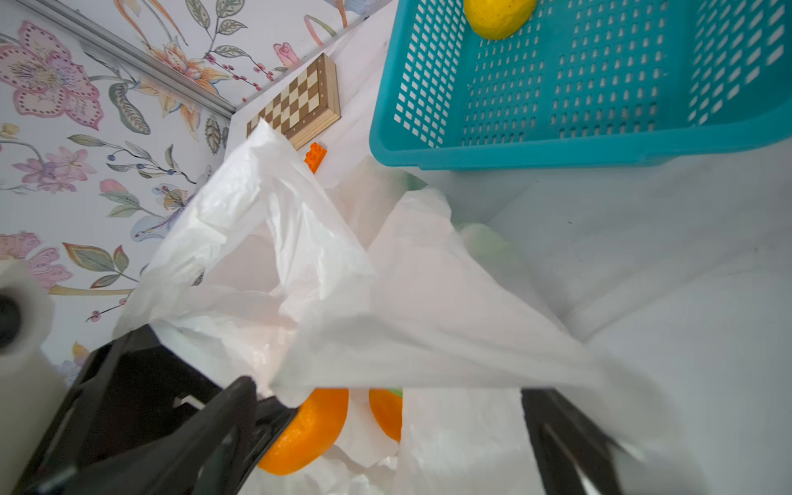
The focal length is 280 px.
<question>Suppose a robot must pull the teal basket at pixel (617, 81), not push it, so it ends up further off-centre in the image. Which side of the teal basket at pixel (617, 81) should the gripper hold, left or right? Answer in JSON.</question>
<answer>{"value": "right"}</answer>
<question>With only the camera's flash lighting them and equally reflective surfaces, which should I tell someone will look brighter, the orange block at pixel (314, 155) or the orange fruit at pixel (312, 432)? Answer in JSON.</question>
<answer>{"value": "the orange fruit"}</answer>
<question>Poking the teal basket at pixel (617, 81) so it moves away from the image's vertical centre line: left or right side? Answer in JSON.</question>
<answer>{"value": "left"}</answer>
